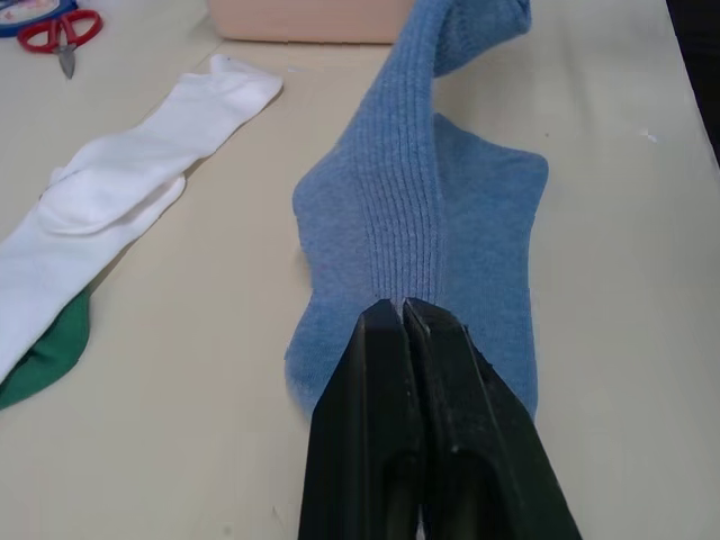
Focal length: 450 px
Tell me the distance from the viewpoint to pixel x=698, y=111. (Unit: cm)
27.4 centimeters.
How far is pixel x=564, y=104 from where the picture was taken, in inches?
11.6 inches.
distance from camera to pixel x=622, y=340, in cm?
18.1 centimeters.
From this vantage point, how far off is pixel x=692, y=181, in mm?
237 millimeters.
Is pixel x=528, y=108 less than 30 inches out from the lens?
Yes.
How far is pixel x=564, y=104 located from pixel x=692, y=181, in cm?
9.5 centimeters.
